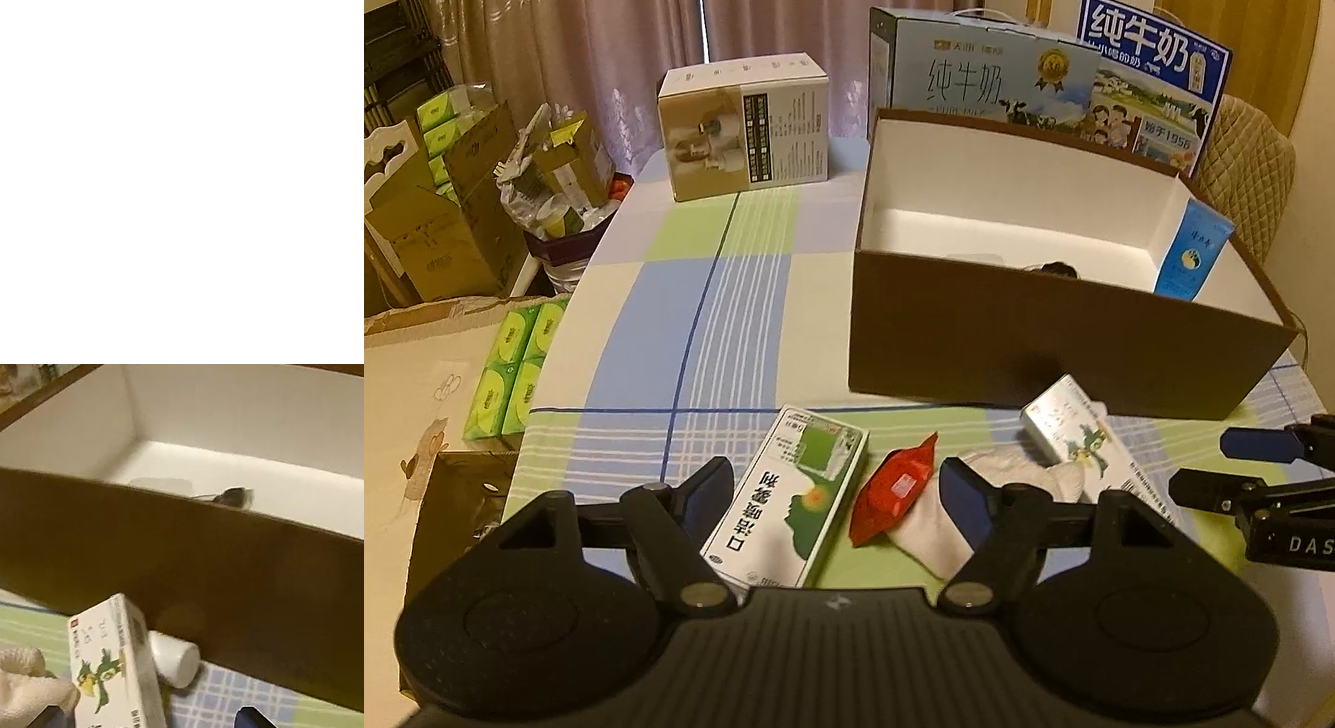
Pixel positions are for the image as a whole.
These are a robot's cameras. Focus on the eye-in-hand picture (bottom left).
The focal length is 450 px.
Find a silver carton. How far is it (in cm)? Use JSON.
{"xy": [127, 722], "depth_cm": 20.9}
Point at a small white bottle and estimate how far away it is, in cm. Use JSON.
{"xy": [177, 662], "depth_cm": 24.8}
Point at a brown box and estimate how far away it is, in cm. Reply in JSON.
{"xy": [270, 614], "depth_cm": 21.4}
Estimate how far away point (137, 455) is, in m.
0.453
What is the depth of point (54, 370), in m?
0.485
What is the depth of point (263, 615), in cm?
21.7
